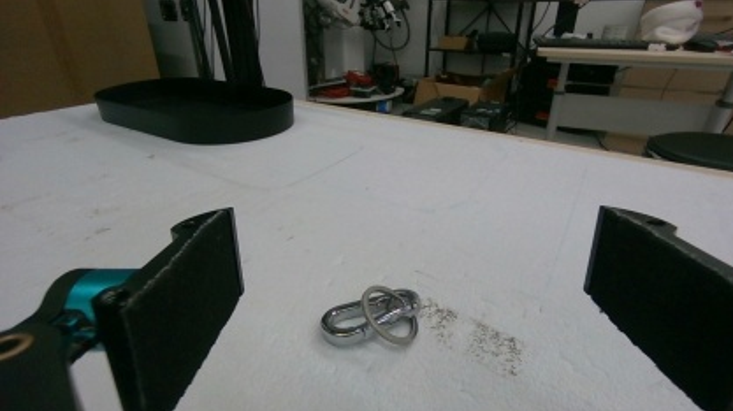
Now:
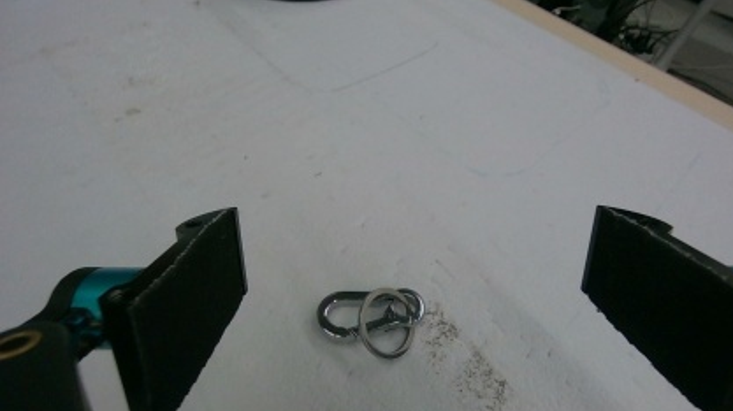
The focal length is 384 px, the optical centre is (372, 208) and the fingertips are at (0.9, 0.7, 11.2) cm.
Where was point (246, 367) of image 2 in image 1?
[263, 389]
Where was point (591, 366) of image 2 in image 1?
[579, 308]
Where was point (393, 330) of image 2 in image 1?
[398, 322]
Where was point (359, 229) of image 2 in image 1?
[340, 265]
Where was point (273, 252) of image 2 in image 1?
[264, 297]
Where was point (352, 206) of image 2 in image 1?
[328, 251]
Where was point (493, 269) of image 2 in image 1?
[466, 266]
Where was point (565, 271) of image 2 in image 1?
[525, 254]
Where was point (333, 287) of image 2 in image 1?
[329, 308]
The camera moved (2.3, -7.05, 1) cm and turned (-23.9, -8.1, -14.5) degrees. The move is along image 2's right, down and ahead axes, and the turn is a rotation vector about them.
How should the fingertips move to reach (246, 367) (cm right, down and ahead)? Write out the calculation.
Same point in image 1: (263, 389)
Lens distortion: small
Corrected for the turn = (263, 389) rotated by (23.9, 8.1, 14.5) degrees = (309, 194)
Disparity in y = 194 − 367 = -173 px
Pixels from centre = 194 − 208 = -14 px
Depth = (focal length × move down − pixels from centre × move ahead) ÷ disparity = (384 × (-7.05) − (-14) × 1) ÷ (-173) = (-2707.2 − (-14)) ÷ (-173) = -2693.2 ÷ (-173) = 15.6 cm
Right of the camera = (x − centre x) × depth ÷ focal length = (246 − 372) × 15.6 ÷ 384 = -5.1 cm
Down from the camera = (y − centre y) × depth ÷ focal length = (367 − 208) × 15.6 ÷ 384 = 6.5 cm
Offset = (right, down, depth) − fingertips = (-5.1, 6.5, 15.6) − (0.9, 0.7, 11.2) = (-6.0, 5.8, 4.4) cm
Between the fingers? no
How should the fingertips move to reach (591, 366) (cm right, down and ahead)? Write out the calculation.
Same point in image 1: (579, 308)
Lens distortion: small
Corrected for the turn = (579, 308) rotated by (23.9, 8.1, 14.5) degrees = (629, 206)
Disparity in y = 206 − 366 = -160 px
Pixels from centre = 206 − 208 = -2 px
Depth = (focal length × move down − pixels from centre × move ahead) ÷ disparity = (384 × (-7.05) − (-2) × 1) ÷ (-160) = (-2707.2 − (-2)) ÷ (-160) = -2705.2 ÷ (-160) = 16.9 cm
Right of the camera ≈ 9.8 cm
Down from the camera ≈ 7.0 cm
Offset = (right, down, depth) − fingertips = (9.8, 7.0, 16.9) − (0.9, 0.7, 11.2) = (8.9, 6.3, 5.7) cm
Between the fingers? no
